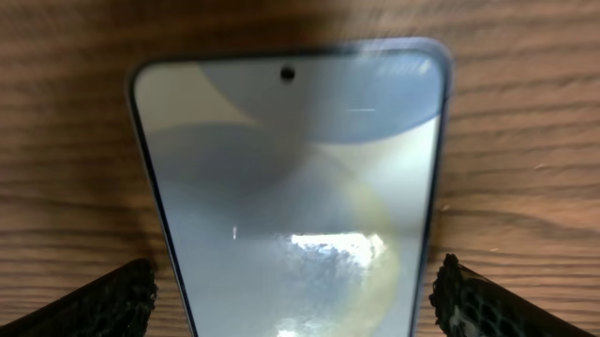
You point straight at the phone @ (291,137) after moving 0.2 cm to the left and 4.3 cm up.
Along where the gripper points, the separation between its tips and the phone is 0.9 cm.
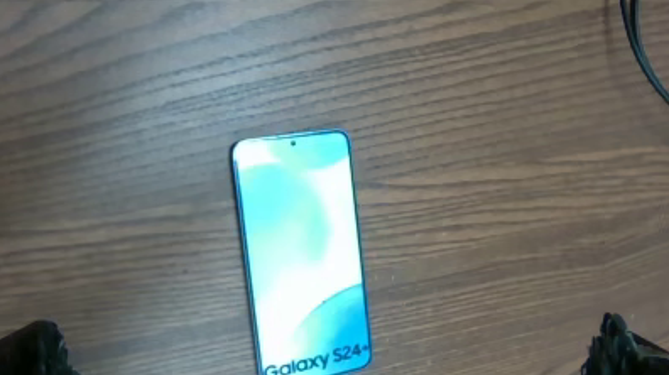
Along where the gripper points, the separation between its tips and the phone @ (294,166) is 23.1 cm.
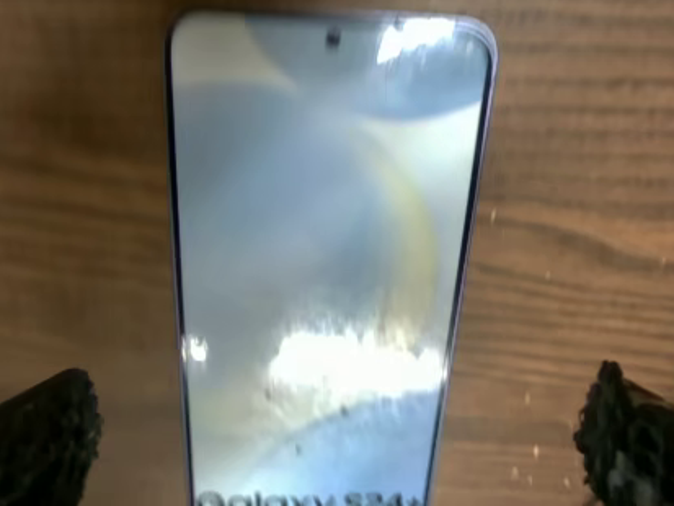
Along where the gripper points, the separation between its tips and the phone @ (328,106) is 5.8 cm.
